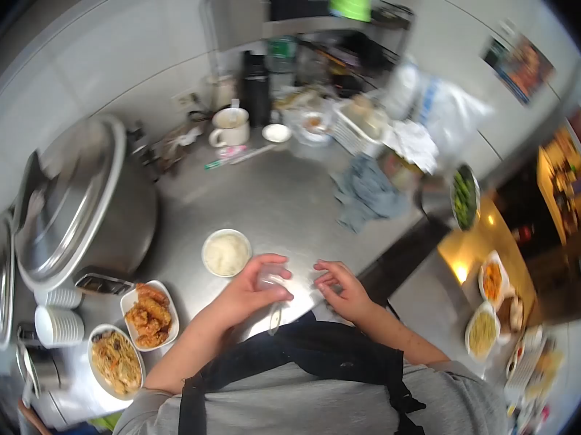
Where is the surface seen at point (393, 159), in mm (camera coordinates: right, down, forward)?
(279, -158, 547)

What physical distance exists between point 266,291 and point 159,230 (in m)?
0.390

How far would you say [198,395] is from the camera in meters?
0.171

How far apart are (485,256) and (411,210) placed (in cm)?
36.6

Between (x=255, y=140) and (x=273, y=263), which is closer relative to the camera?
(x=273, y=263)

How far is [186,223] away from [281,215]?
0.244 meters

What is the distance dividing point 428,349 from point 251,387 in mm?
330

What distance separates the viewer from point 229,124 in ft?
1.969

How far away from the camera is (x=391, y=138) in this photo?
0.499 m

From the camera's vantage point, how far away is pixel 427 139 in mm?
483

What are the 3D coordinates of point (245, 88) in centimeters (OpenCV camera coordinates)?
(-12.3, -36.2, 53.8)

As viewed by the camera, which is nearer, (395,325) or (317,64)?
(395,325)

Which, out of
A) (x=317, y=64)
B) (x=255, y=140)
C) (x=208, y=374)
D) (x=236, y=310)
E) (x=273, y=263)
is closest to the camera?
(x=208, y=374)

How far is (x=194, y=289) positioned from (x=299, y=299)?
0.241 m

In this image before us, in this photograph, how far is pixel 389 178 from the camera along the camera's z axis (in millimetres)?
578

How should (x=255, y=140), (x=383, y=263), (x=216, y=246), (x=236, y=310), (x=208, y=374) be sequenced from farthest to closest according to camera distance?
(x=383, y=263), (x=255, y=140), (x=216, y=246), (x=236, y=310), (x=208, y=374)

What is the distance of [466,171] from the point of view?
50.8 cm

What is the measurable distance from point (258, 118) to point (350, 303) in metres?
0.579

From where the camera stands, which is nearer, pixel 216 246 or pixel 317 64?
pixel 216 246

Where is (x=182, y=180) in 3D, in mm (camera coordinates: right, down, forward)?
(-309, -110, 583)

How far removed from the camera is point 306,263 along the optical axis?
51.3 cm

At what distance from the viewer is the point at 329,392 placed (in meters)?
0.176

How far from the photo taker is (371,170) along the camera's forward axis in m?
0.568
